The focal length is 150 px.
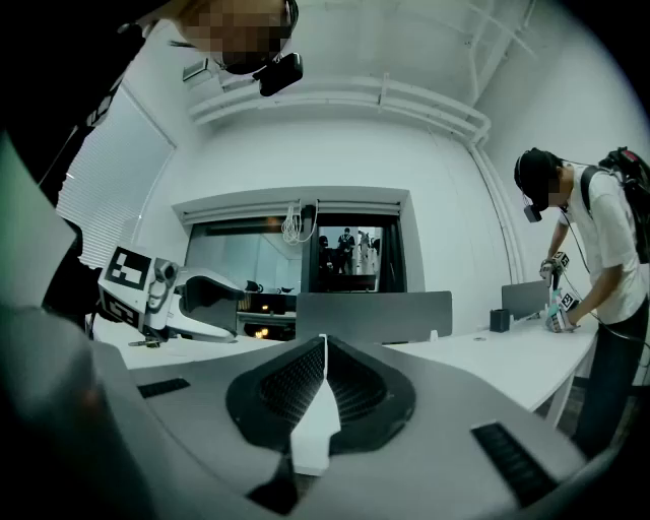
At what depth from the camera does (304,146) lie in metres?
1.196

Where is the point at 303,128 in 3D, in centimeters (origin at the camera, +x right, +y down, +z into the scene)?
(-23.8, -136.1, 128.1)

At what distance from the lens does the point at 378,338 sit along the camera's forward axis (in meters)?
0.653

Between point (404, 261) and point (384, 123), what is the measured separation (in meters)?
1.547

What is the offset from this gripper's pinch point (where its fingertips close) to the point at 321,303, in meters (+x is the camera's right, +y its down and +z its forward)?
(-0.016, 0.146, 0.605)

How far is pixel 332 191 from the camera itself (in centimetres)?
111.4

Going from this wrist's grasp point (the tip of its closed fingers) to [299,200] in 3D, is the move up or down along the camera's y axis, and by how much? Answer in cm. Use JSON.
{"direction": "up", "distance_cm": 55.0}

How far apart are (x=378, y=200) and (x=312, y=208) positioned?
1.849 feet

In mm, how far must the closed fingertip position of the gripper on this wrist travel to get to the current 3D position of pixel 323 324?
631

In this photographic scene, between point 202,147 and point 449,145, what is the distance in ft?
9.615

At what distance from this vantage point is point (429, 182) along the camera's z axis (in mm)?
1086

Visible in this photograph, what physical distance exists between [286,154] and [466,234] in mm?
1647

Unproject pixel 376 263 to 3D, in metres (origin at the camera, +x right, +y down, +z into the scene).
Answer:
(0.480, 0.024, 1.439)

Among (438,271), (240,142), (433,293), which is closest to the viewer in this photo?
(433,293)

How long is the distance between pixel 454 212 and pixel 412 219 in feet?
1.381

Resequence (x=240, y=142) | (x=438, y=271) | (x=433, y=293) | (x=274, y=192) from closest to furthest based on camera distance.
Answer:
(x=433, y=293) < (x=438, y=271) < (x=274, y=192) < (x=240, y=142)

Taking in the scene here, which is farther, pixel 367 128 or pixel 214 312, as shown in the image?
pixel 367 128

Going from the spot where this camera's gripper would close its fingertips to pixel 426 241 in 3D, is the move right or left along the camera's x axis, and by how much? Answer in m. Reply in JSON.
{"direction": "right", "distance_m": 0.690}

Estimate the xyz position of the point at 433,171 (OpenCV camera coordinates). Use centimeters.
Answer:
(98.0, -82.7, 112.6)

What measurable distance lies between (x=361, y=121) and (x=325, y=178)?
100.4 centimetres

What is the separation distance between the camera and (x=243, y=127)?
1.343 m

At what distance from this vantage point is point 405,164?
1.136 m

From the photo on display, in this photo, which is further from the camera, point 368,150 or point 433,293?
point 368,150

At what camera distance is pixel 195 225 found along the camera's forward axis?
1.457 meters

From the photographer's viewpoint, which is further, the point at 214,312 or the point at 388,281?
the point at 388,281

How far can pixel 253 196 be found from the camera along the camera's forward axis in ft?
3.726

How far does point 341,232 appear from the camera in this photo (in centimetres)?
147.5
